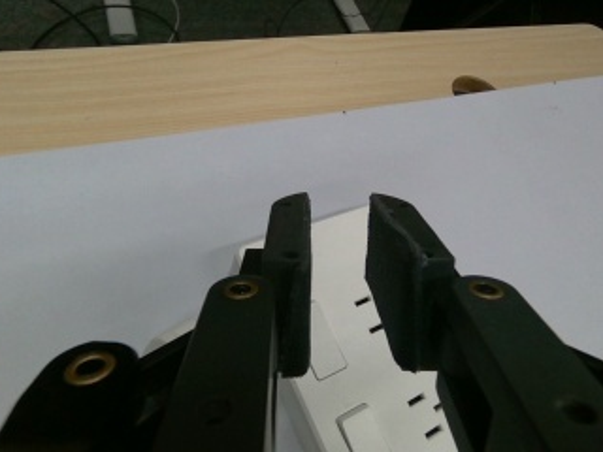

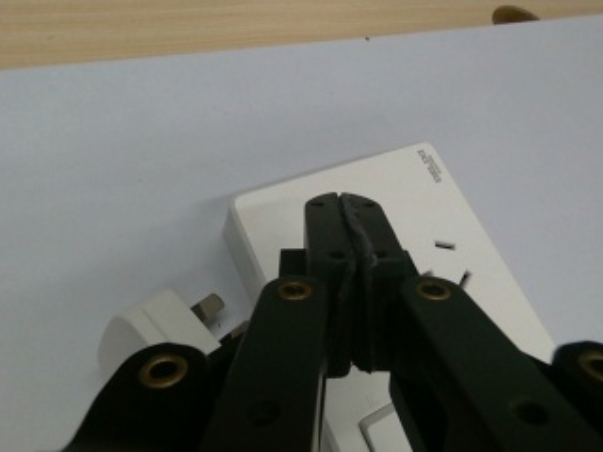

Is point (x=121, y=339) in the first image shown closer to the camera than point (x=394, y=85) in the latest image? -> Yes
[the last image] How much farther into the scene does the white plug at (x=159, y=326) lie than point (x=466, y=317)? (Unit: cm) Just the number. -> 3.5
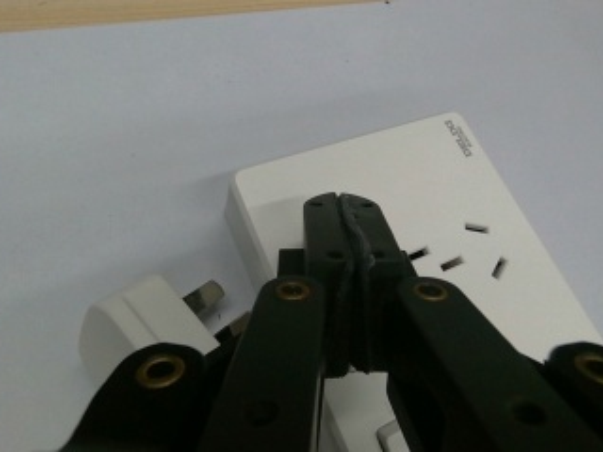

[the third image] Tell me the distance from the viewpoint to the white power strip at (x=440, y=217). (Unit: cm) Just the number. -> 12.0
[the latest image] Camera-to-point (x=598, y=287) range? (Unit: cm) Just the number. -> 15.3
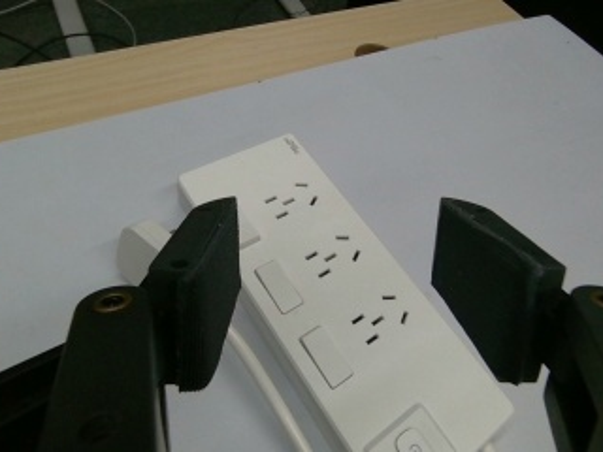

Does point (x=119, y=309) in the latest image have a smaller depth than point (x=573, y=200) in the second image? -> Yes
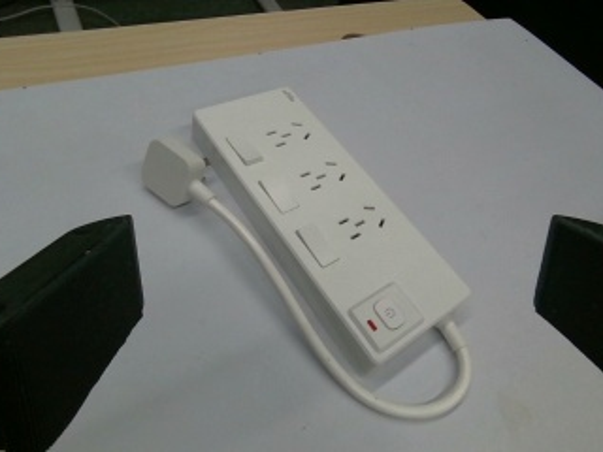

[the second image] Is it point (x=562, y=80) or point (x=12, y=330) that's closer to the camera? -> point (x=12, y=330)
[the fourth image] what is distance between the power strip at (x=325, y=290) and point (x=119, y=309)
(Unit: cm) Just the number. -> 15.8
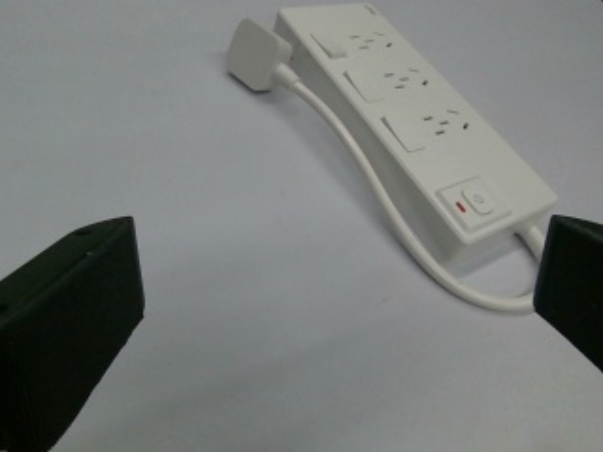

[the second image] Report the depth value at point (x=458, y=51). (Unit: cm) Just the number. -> 22.5
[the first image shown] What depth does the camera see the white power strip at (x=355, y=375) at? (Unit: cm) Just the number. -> 15.5
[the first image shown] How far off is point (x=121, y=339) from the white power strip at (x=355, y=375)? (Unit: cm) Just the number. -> 9.6
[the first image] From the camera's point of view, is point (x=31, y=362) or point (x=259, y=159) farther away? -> point (x=259, y=159)
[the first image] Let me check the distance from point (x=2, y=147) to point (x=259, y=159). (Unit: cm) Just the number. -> 13.7
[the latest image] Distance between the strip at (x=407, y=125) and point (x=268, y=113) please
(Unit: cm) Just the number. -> 8.7
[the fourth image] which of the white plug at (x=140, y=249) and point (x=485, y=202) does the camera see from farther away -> point (x=485, y=202)
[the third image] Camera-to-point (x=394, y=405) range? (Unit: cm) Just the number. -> 7.8
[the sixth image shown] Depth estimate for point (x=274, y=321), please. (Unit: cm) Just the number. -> 18.4
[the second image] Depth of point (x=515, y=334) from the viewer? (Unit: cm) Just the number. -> 13.3
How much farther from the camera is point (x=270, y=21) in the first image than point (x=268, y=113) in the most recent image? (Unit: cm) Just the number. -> 109.6
